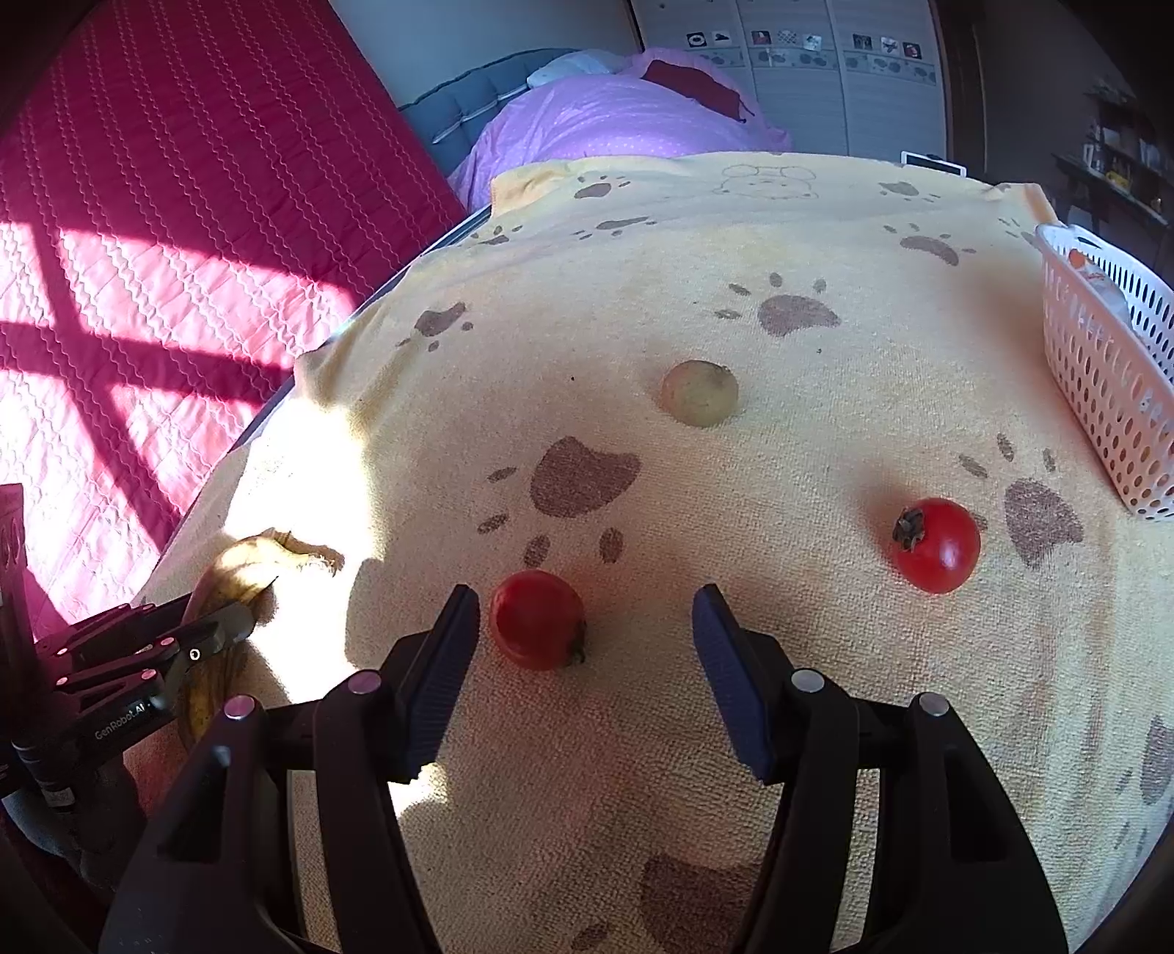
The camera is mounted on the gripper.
Prompt: If the pale round fruit at column 698, row 392 is your reference, is the red tomato at column 535, row 618 up or down in this image?
Response: Down.

Prompt: width of the pale round fruit at column 698, row 392 less than 0.076 m?
Response: Yes.

